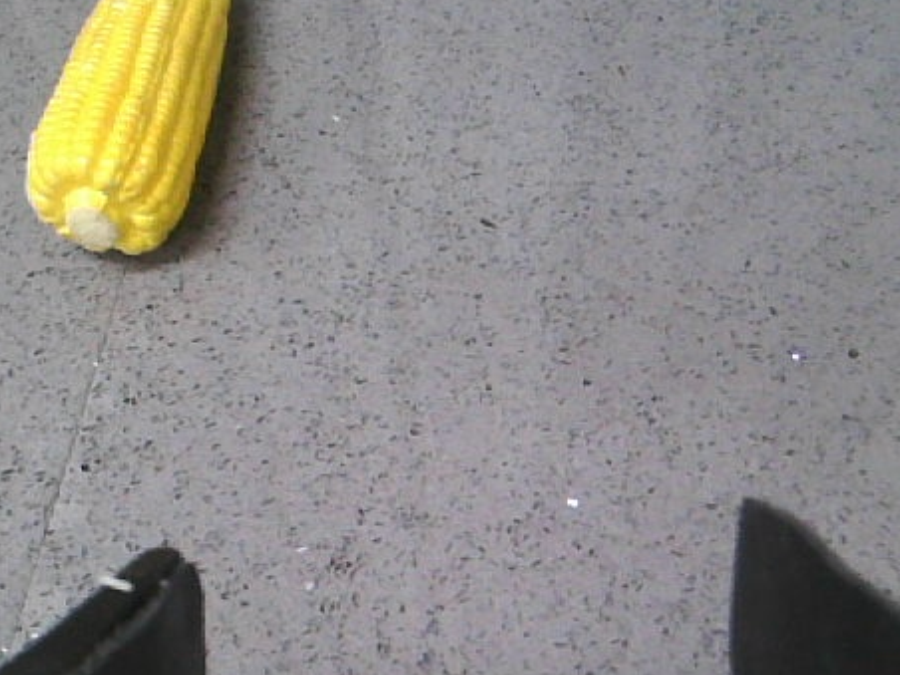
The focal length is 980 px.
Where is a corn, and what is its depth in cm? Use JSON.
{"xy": [116, 142], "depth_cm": 30.5}
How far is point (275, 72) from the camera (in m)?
0.396
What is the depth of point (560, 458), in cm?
28.4
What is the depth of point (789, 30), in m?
0.400
